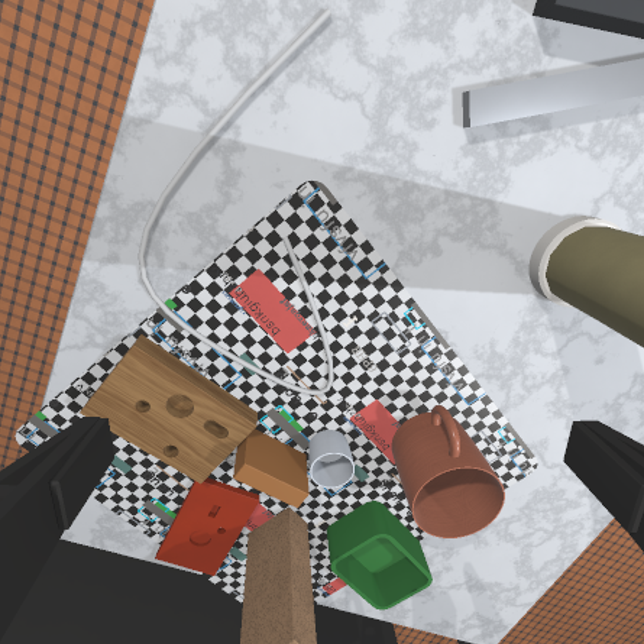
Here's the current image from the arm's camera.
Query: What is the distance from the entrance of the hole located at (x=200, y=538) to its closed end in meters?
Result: 0.005
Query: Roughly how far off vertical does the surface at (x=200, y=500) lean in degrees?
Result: 90
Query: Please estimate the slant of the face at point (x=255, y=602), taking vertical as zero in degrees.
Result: 0
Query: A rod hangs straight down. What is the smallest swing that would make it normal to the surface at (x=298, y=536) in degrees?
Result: 90
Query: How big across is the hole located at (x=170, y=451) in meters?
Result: 0.017
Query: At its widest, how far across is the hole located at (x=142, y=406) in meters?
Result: 0.015
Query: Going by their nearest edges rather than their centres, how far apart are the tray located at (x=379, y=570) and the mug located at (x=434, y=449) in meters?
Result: 0.058
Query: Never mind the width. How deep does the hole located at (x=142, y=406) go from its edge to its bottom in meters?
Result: 0.017
